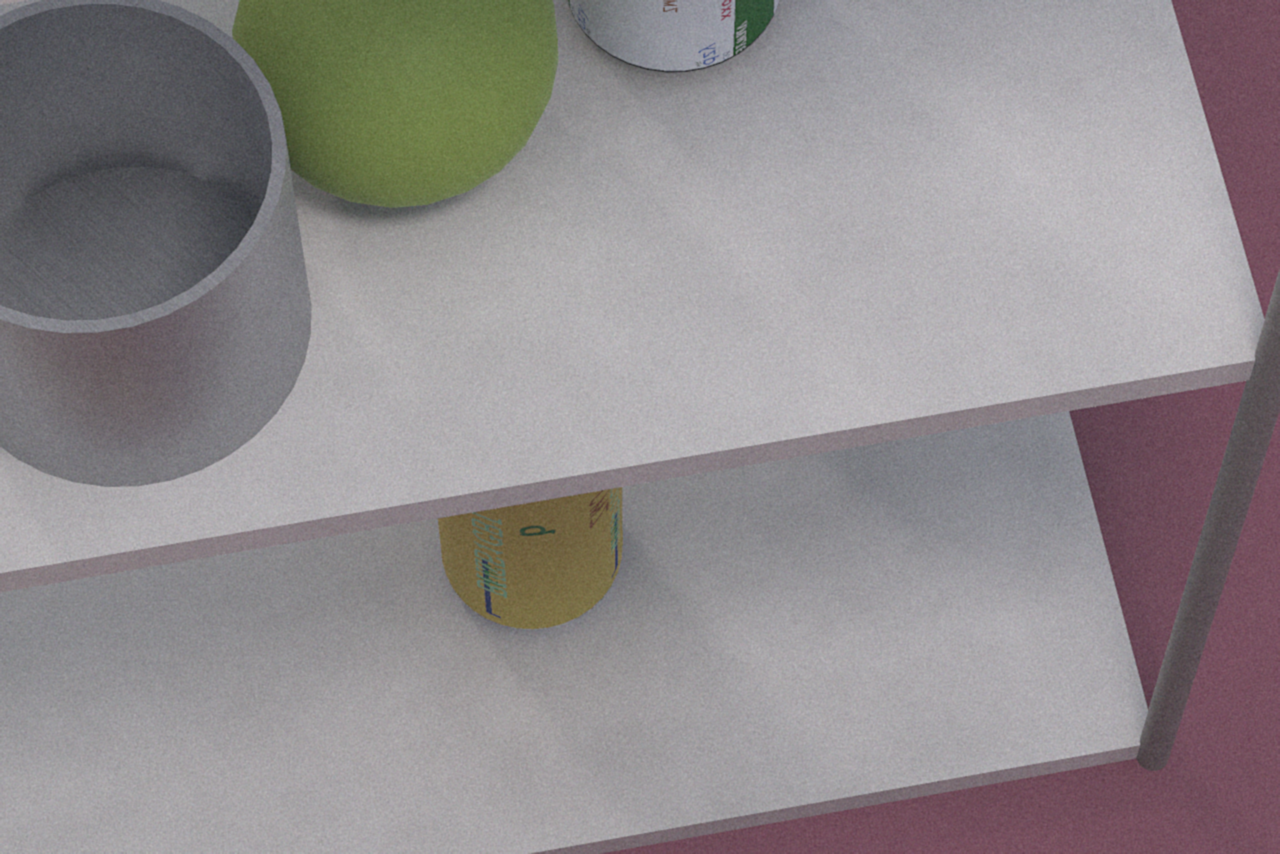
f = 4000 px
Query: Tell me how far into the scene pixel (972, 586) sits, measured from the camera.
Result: About 46.1 in
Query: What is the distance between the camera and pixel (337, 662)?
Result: About 45.6 in
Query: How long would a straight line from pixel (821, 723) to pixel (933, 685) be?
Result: About 1.4 in
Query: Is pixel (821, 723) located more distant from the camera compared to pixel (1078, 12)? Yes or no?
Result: Yes
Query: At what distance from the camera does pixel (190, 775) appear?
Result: About 45.0 in
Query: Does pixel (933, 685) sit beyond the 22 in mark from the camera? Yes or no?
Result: Yes
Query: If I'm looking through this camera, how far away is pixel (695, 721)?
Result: About 45.3 in
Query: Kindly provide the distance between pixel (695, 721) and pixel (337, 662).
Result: About 4.1 in
